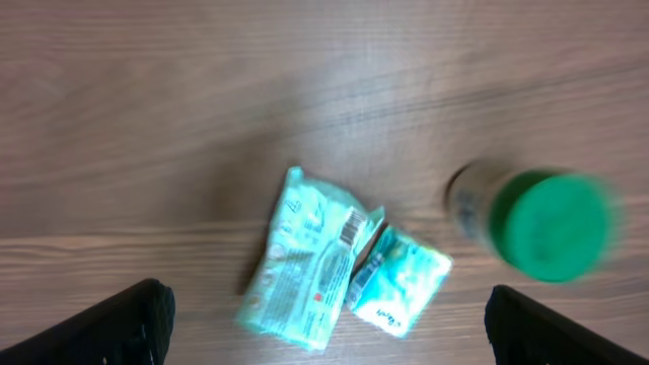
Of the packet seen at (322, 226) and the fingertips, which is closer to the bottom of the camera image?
The fingertips.

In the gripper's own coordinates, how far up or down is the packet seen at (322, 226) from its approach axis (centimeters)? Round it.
Down: 6 centimeters.

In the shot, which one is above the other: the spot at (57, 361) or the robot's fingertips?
The robot's fingertips.

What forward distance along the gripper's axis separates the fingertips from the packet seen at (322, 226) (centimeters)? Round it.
About 13 centimeters.

